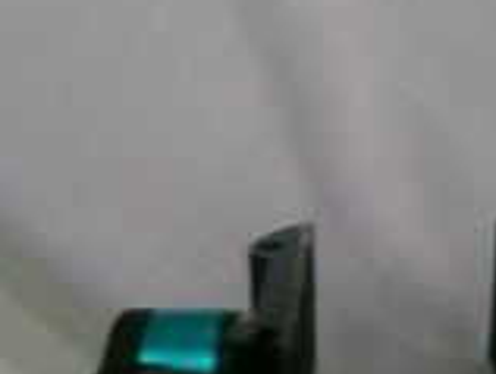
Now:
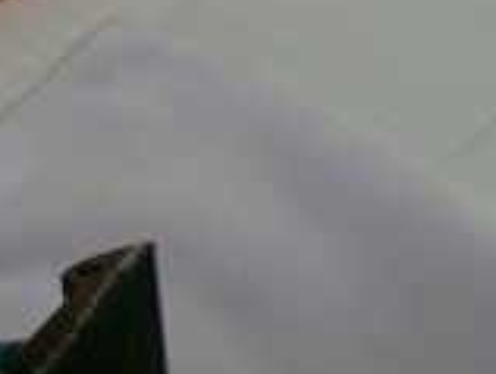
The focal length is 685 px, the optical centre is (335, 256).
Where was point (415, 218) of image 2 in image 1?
out of view
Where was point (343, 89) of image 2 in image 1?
out of view
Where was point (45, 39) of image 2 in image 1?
out of view
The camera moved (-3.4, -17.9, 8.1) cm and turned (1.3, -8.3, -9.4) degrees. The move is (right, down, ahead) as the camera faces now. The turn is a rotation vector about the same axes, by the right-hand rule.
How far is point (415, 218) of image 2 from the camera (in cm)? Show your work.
Match in image 1: out of view, so can't triangulate
Depth by eye ≈ 20.5 cm
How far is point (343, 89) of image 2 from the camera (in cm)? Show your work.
Match in image 1: out of view, so can't triangulate
Depth by eye ≈ 24.4 cm
